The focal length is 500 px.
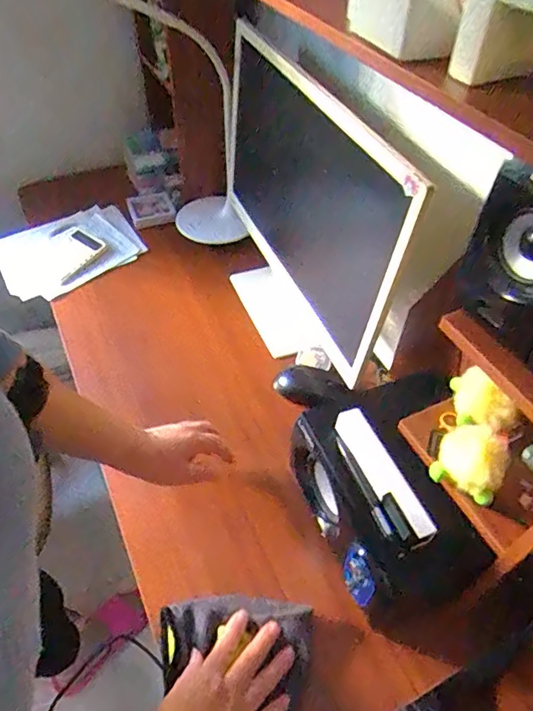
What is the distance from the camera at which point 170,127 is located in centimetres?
102.9

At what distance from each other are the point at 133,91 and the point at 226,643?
1.033m

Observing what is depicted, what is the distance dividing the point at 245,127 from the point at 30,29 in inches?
23.93

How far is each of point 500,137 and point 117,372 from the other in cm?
65.5

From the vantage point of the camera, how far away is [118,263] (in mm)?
1004

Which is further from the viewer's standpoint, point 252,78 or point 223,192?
point 223,192

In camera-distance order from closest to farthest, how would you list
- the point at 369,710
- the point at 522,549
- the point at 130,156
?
the point at 522,549 < the point at 369,710 < the point at 130,156

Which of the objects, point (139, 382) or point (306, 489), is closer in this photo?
point (306, 489)

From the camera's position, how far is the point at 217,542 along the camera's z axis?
628 mm

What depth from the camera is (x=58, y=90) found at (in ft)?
3.613

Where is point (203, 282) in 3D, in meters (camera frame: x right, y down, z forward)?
(-0.124, -0.143, 0.973)

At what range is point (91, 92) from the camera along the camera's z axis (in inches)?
42.71

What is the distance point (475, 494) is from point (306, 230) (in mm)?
487

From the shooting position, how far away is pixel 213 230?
3.297 feet

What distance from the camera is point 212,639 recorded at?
1.786 feet

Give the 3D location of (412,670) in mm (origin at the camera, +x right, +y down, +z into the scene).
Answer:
(156, 335, 528)

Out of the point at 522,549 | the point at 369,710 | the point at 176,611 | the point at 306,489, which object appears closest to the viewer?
the point at 522,549

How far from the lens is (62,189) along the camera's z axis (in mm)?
1173

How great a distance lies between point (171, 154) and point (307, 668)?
3.114ft

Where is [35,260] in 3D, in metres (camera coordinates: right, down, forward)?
(-0.450, -0.184, 0.965)

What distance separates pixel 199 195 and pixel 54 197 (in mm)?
394

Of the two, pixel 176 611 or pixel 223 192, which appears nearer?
pixel 176 611

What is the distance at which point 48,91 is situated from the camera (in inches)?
43.41
